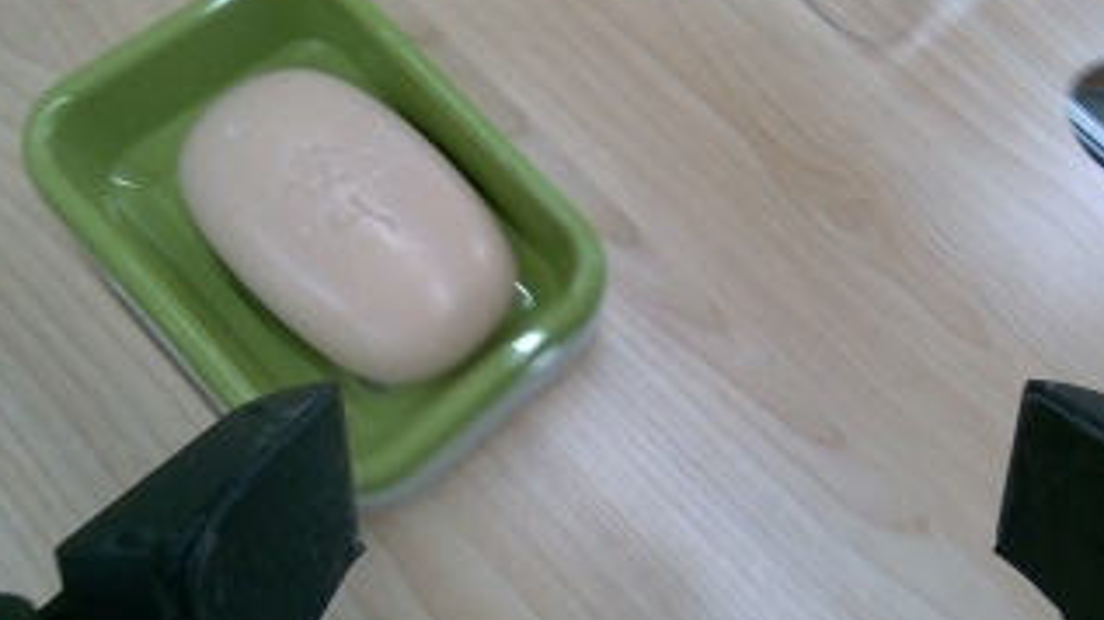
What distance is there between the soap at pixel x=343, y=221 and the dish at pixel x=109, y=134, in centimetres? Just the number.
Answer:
7.0
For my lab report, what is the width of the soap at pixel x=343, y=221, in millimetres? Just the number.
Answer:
55
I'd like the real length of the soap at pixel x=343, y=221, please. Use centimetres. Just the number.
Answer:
8.9
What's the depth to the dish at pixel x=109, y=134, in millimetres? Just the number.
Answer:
190
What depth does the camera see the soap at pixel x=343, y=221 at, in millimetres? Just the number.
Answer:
177
